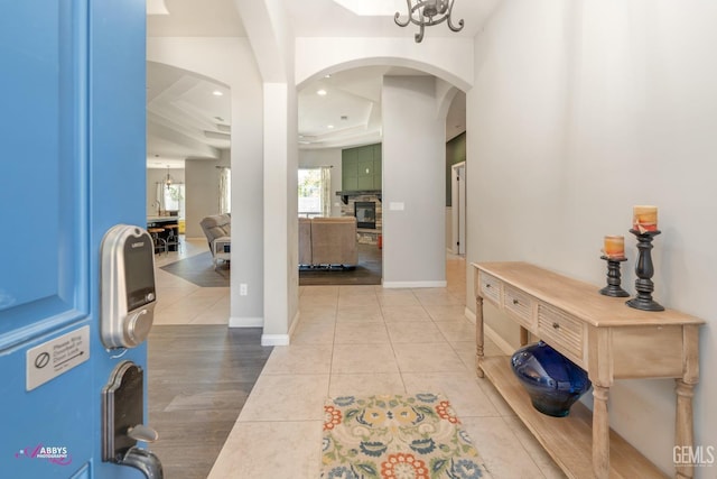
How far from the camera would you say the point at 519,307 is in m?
1.73

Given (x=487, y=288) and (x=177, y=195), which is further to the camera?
(x=177, y=195)

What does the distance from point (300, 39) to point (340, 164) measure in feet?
25.5

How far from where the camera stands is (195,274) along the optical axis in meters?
5.87

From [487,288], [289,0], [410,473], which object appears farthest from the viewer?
[289,0]

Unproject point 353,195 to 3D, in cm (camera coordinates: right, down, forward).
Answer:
(-16, -136, 1024)

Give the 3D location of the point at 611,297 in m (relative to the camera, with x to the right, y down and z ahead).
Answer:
(1.10, 0.25, 1.44)

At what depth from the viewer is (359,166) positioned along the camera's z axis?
10242 millimetres

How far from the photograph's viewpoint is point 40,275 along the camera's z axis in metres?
0.36

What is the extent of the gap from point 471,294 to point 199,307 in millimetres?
3117

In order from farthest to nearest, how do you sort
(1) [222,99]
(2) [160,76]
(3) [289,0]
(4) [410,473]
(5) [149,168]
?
(5) [149,168] > (1) [222,99] > (2) [160,76] > (3) [289,0] > (4) [410,473]

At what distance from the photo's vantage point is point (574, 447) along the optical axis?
4.70ft

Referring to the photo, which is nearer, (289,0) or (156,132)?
(289,0)

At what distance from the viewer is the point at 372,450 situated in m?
1.60

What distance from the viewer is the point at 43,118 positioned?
0.36 metres

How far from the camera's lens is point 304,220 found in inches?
241

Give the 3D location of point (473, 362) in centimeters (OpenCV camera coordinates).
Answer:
(86, 92, 247)

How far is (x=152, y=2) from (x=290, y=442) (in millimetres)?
3393

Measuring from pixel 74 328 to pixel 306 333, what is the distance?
2.77m

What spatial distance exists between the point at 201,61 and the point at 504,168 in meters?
2.91

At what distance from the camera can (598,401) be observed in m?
1.19

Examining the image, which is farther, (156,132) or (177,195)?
(177,195)

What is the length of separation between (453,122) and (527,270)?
5555mm
